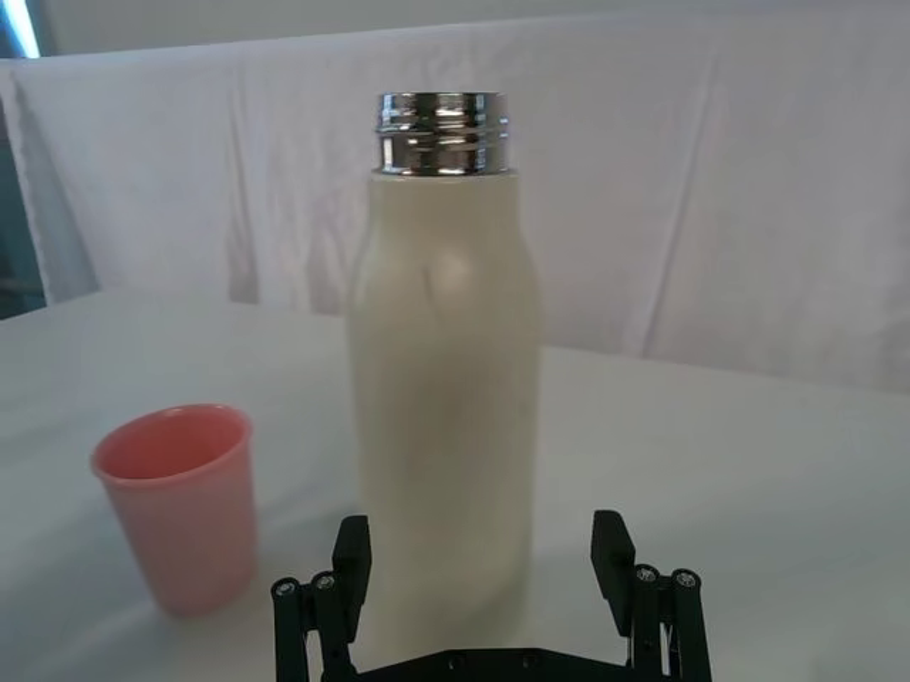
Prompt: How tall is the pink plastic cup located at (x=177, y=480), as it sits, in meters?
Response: 0.083

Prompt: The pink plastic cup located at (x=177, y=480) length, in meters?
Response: 0.098

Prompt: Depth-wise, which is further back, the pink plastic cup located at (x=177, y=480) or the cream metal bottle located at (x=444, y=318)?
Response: pink plastic cup

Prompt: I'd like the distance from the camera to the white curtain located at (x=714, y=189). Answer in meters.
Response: 0.508

